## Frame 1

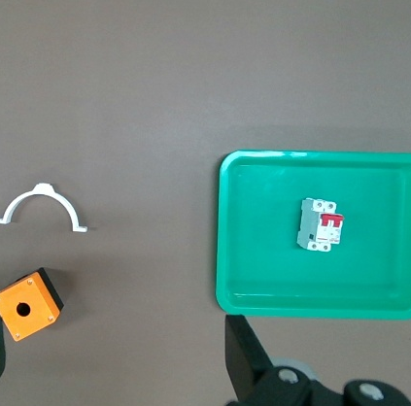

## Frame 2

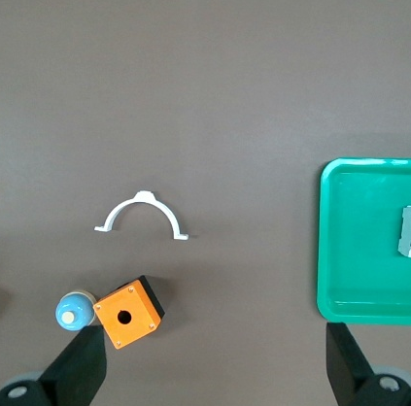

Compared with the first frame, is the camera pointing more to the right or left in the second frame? Left.
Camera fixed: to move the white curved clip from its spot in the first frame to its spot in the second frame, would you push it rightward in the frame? Yes.
